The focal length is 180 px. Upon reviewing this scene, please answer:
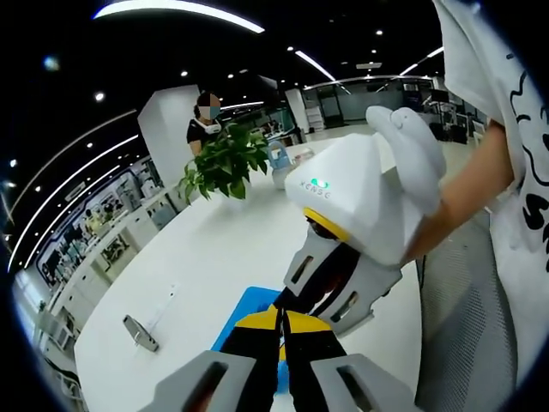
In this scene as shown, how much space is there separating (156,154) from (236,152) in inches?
115.21

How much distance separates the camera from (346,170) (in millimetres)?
73

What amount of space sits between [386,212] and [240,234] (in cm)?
54.0

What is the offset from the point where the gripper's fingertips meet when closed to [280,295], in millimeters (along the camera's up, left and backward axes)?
(-7, 6, -33)

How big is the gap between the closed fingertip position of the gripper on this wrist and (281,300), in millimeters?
31

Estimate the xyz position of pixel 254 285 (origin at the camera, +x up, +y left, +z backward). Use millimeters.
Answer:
(-143, 66, -380)

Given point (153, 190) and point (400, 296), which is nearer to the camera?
point (400, 296)

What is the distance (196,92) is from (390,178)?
12.268 feet

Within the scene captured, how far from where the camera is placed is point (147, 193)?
2492mm

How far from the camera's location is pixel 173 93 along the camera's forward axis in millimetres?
2001

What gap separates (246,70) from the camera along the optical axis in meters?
2.78

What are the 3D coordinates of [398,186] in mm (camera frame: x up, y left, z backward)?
(15, -51, -68)

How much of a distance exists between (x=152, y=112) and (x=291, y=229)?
3.09 metres

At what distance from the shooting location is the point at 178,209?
316.2cm

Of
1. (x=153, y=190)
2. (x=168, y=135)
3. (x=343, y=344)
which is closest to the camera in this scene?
(x=343, y=344)

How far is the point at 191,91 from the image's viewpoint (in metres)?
2.34

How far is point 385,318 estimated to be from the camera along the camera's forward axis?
22.7 cm

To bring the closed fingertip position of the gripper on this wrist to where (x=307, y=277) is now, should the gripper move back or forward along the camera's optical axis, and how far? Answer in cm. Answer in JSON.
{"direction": "forward", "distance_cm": 2.1}

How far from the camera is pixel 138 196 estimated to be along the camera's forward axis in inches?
89.96

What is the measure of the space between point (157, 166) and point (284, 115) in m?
2.44

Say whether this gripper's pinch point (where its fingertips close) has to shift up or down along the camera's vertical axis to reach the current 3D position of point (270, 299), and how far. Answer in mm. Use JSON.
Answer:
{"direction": "down", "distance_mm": 86}

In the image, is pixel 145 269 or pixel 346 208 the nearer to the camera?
pixel 346 208

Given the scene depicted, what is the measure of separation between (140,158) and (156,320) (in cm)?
540.3

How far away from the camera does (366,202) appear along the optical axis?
0.211 feet

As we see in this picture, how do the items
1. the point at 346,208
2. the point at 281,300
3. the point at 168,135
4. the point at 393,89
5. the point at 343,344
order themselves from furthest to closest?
the point at 393,89
the point at 168,135
the point at 343,344
the point at 281,300
the point at 346,208

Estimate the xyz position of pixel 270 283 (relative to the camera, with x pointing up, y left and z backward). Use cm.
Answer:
(-13.5, 2.9, -37.2)

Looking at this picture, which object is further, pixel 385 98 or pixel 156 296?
pixel 385 98
